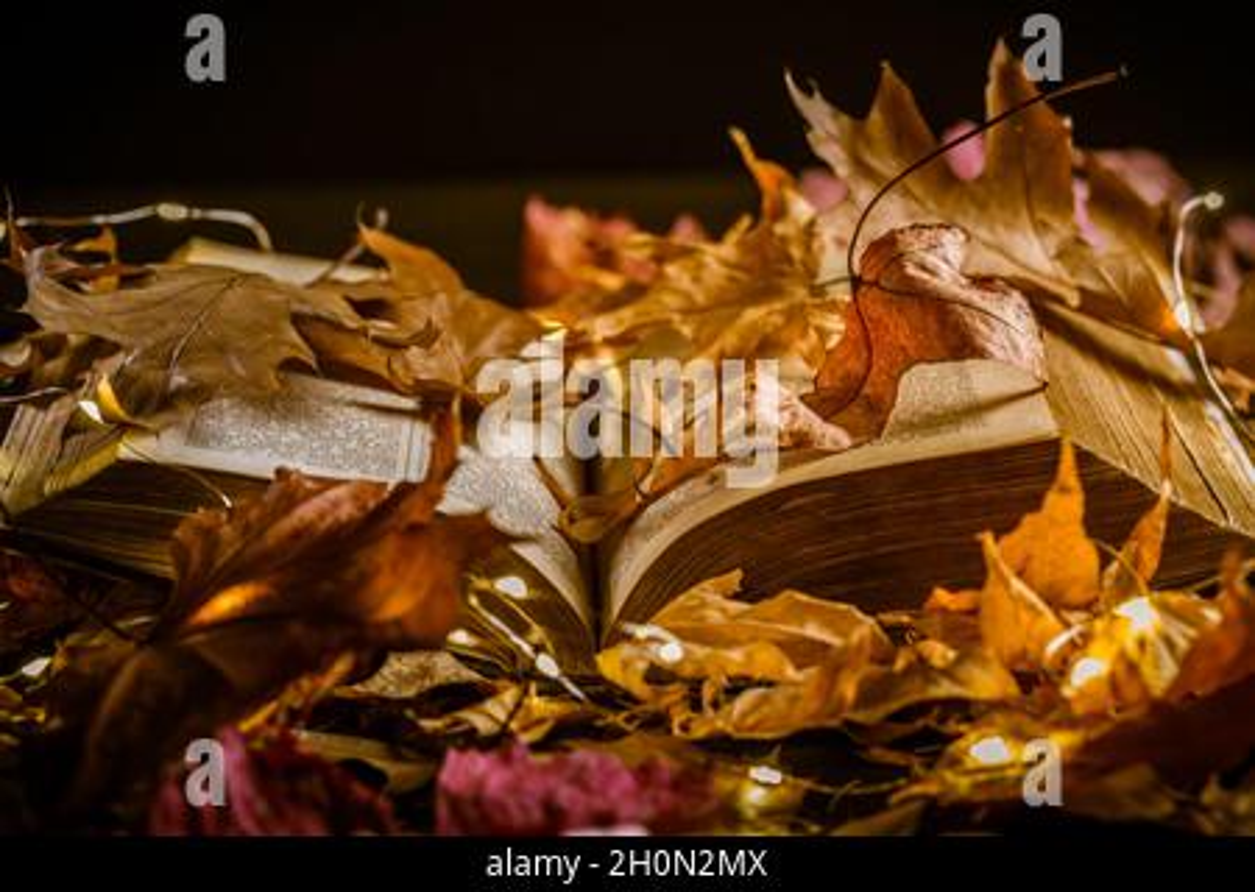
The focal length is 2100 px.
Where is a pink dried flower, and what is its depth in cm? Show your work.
Location: (564, 793)
Endpoints: (436, 793), (715, 798)
Span in pixels = √((715 − 436)² + (798 − 793)²) = 279 px
Actual span ≈ 6.1 cm
Distance = focal length × actual span ÷ span in pixels = 2100 × 6.1 ÷ 279 = 45.9 cm
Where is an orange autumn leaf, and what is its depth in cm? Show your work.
Location: (754, 653)
Endpoints: (598, 667), (891, 653)
Span in pixels = √((891 − 598)² + (667 − 653)²) = 293 px
Actual span ≈ 7.3 cm
Distance = focal length × actual span ÷ span in pixels = 2100 × 7.3 ÷ 293 = 52.3 cm
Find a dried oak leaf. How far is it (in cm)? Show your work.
Location: (285, 603)
Endpoints: (85, 748), (453, 464)
Span in pixels = √((453 − 85)² + (748 − 464)²) = 465 px
Actual span ≈ 10.4 cm
Distance = focal length × actual span ÷ span in pixels = 2100 × 10.4 ÷ 465 = 47.0 cm
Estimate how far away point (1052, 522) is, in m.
0.502
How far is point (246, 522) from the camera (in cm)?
49.9
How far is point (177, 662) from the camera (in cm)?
47.0
